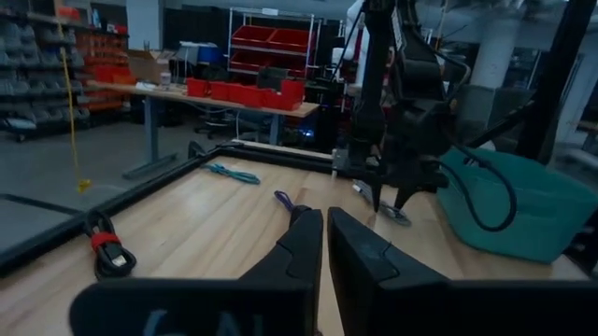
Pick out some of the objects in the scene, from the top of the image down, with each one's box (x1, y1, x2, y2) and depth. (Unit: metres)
- metal shelving rack: [0, 8, 113, 142]; 3.226 m
- red plastic bin: [232, 25, 276, 48]; 4.255 m
- red plastic bin: [268, 29, 315, 53]; 4.142 m
- blue container: [197, 44, 222, 63]; 4.268 m
- cardboard box: [127, 49, 176, 84]; 2.632 m
- red plastic bin: [230, 51, 270, 72]; 4.324 m
- red plastic bin: [268, 55, 306, 77]; 4.145 m
- red plastic bin: [94, 65, 114, 83]; 2.645 m
- red plastic bin: [112, 66, 132, 77]; 2.683 m
- red plastic bin: [187, 77, 209, 97]; 2.293 m
- red plastic bin: [280, 79, 305, 101]; 2.182 m
- red plastic bin: [210, 82, 231, 101]; 2.266 m
- red plastic bin: [231, 85, 269, 108]; 2.217 m
- red plastic bin: [263, 90, 302, 111]; 2.198 m
- teal plastic bin: [437, 148, 598, 263]; 0.430 m
- teal cable bundle: [202, 163, 261, 185]; 0.689 m
- purple cable: [274, 190, 294, 212]; 0.580 m
- black cable bundle: [83, 211, 136, 280]; 0.339 m

